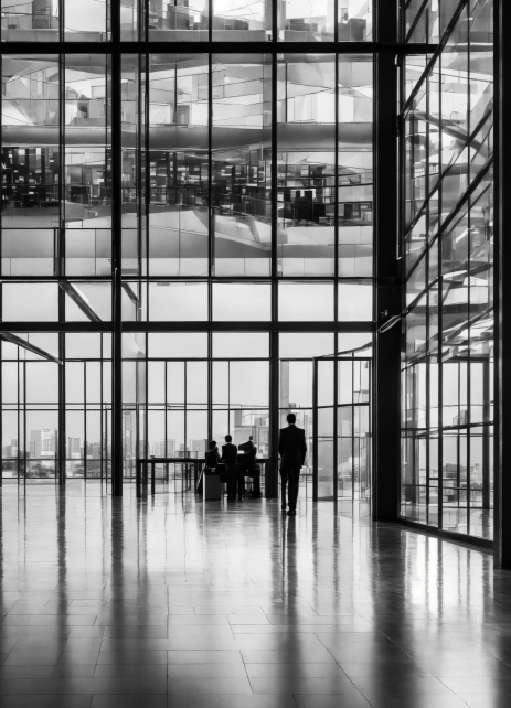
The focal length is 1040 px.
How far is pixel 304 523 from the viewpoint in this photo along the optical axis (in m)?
16.7

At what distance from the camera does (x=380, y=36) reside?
806 inches

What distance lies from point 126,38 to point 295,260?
6.42 meters

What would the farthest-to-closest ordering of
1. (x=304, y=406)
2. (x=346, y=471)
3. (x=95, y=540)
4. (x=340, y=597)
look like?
1. (x=304, y=406)
2. (x=346, y=471)
3. (x=95, y=540)
4. (x=340, y=597)

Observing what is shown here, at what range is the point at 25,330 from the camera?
2479 centimetres

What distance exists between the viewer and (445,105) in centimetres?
1555

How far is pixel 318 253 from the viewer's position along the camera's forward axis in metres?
23.3

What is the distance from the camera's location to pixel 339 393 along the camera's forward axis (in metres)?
24.6

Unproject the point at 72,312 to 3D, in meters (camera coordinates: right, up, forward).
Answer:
(-4.54, 1.03, 25.62)

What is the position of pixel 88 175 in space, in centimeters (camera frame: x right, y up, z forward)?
(-387, 413, 2391)

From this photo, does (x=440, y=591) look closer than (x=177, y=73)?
Yes

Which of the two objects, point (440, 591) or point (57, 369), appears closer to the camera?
point (440, 591)

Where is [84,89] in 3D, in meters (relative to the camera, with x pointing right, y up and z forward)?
(-3.98, 6.15, 23.94)

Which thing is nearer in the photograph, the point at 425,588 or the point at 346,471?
the point at 425,588

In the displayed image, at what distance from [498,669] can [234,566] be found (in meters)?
5.11

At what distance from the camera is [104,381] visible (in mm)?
28661

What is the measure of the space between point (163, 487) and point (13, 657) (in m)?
21.9

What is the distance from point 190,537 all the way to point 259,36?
13456 mm

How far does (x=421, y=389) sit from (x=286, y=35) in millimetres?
10374

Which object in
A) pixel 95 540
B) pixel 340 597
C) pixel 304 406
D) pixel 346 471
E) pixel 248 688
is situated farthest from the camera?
pixel 304 406

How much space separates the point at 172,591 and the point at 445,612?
2.45 meters

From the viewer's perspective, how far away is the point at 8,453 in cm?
2892

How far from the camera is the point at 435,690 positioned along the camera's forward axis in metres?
5.57
